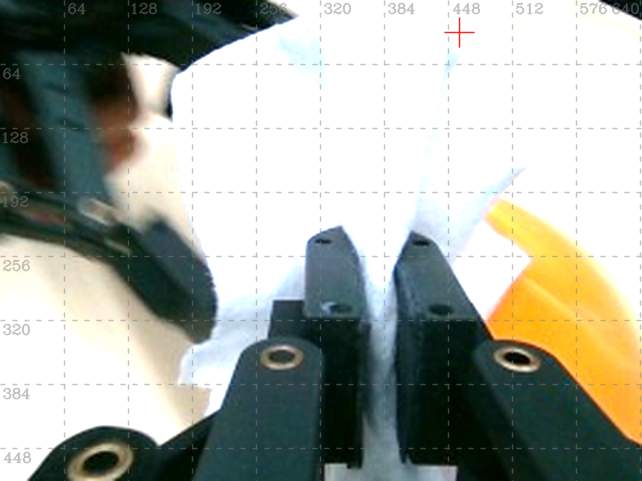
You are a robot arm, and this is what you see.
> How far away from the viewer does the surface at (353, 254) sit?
Maybe 9.4 centimeters.
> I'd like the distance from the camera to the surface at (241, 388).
It's roughly 6.3 centimeters from the lens.
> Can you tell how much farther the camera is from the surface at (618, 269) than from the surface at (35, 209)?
Something like 15.7 centimeters.
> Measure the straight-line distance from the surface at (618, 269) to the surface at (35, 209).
It's about 27.0 centimeters.
